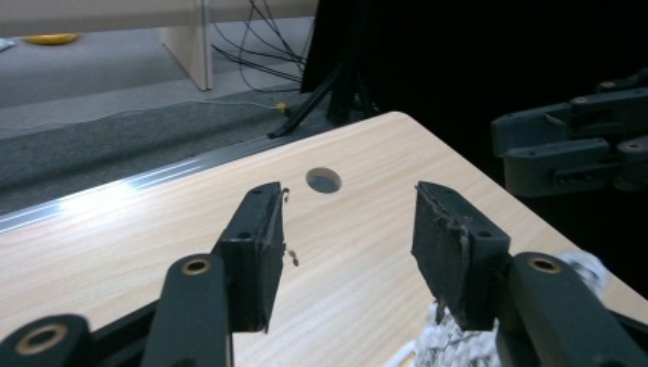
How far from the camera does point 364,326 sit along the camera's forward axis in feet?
1.054

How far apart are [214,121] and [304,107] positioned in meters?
0.403

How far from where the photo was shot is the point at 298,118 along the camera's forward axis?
4.730 feet

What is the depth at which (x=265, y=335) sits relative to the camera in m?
0.297

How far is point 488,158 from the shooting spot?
42.79 inches

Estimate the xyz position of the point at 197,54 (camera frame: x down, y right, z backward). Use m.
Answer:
(-0.590, -0.576, -1.506)

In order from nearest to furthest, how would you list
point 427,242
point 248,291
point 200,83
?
point 248,291 → point 427,242 → point 200,83

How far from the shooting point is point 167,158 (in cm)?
125.7

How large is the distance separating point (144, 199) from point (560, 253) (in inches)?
20.89

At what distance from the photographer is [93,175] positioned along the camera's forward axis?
1.130 meters

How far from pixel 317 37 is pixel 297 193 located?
1.089m

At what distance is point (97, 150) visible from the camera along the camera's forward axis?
1203mm

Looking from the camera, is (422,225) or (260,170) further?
(260,170)

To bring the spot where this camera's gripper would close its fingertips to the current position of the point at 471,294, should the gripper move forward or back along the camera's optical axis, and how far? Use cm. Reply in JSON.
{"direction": "back", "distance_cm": 3.9}

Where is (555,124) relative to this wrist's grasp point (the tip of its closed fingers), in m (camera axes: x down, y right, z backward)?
(-0.040, 0.117, -0.067)

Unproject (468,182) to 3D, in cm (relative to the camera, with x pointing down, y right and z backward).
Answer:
(-0.2, 22.1, -50.8)

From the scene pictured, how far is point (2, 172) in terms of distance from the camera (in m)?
1.059

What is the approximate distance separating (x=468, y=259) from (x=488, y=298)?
1.1cm

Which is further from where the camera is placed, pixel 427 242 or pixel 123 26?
pixel 123 26

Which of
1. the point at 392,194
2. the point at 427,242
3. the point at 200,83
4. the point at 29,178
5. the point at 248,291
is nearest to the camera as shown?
the point at 248,291

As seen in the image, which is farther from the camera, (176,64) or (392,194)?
(176,64)

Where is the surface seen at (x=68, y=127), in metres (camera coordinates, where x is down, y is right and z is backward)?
(-0.212, -0.970, -1.246)

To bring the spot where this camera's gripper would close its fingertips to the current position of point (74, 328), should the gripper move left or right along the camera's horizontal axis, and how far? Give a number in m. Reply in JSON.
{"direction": "left", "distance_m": 0.049}

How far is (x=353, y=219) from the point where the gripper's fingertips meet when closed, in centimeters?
30.3

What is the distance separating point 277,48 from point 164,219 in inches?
73.96

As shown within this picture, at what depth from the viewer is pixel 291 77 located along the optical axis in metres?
1.835

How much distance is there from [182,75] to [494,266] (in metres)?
1.827
